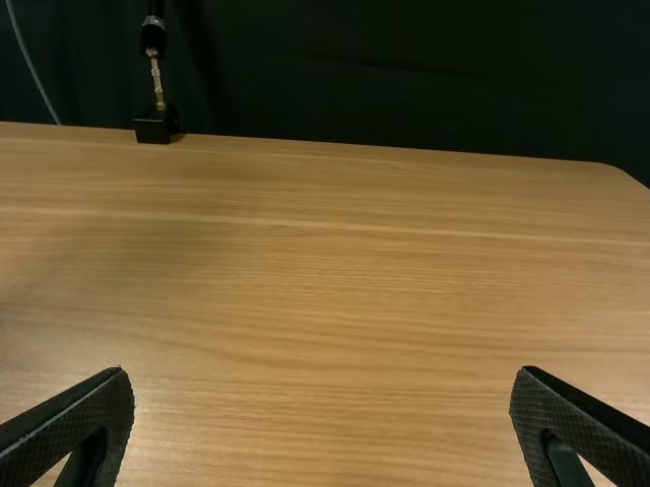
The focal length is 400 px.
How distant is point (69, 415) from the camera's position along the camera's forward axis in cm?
7.3

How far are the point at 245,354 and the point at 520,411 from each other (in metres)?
0.217

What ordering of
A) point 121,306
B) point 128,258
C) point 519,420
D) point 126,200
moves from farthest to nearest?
point 126,200 → point 128,258 → point 121,306 → point 519,420

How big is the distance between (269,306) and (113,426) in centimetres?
23.1

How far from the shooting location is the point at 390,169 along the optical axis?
54.2 centimetres

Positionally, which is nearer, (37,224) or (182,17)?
(37,224)

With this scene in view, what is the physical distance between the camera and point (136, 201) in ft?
1.423

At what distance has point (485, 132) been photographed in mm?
673

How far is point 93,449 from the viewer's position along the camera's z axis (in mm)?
83

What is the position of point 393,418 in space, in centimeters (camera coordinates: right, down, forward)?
(4.7, 10.9, 24.7)

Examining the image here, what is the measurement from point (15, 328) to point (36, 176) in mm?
261

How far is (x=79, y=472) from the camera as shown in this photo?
8.0 cm

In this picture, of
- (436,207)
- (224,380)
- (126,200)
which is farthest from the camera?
(436,207)

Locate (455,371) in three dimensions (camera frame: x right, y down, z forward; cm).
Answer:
(9.7, 9.0, 27.8)

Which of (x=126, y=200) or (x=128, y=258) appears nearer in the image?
(x=128, y=258)

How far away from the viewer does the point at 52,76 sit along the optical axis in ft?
2.218

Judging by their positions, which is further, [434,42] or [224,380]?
[434,42]

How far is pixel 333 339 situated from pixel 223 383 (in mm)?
85

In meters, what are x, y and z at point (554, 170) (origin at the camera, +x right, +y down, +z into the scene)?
(0.346, -0.110, 0.575)

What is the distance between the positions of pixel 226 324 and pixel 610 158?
0.727 metres

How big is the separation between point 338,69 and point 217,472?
597 millimetres

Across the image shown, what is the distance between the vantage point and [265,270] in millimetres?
355

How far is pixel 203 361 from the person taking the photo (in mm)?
272
